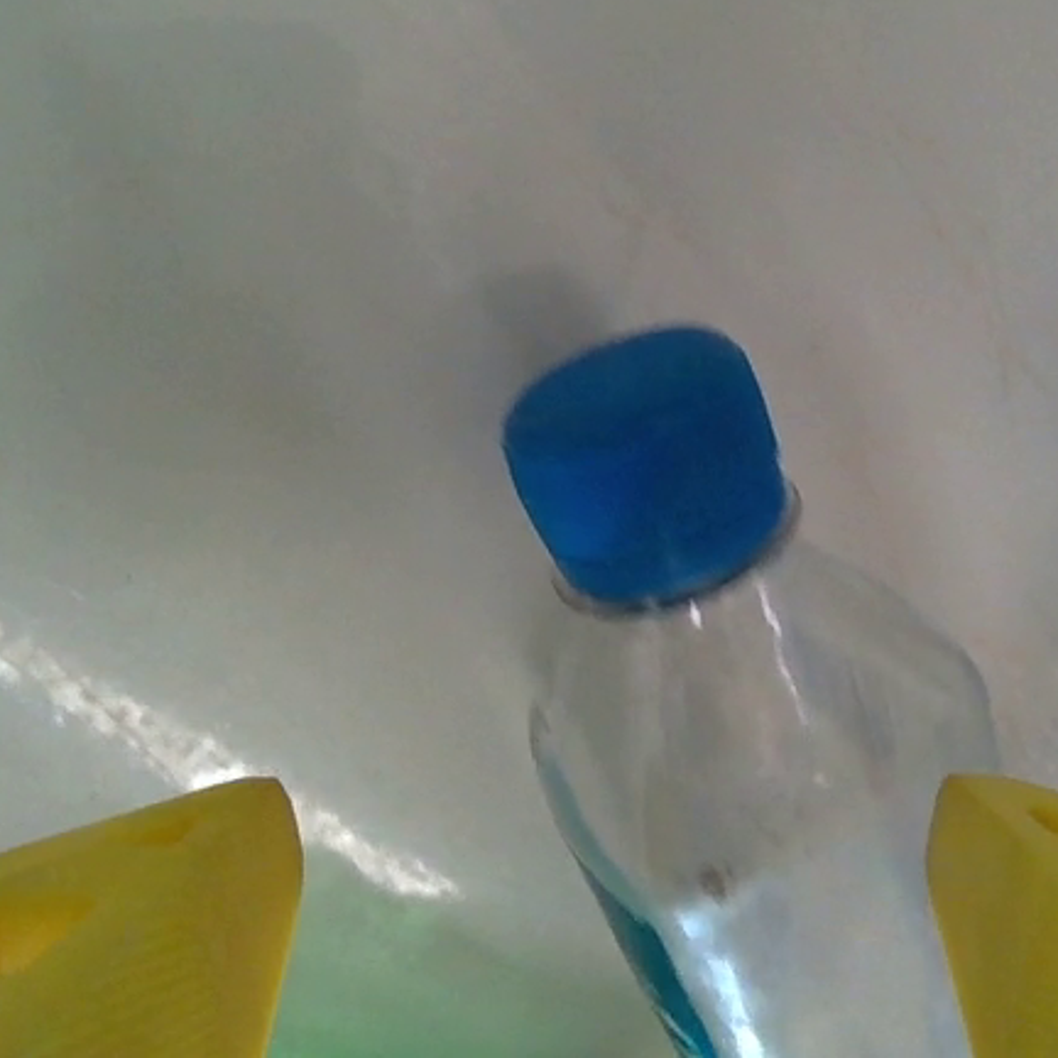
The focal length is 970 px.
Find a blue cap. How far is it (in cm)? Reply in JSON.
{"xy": [640, 451], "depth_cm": 9.7}
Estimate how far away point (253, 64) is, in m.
0.111
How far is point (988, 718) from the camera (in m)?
0.188
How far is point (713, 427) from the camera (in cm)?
9.9
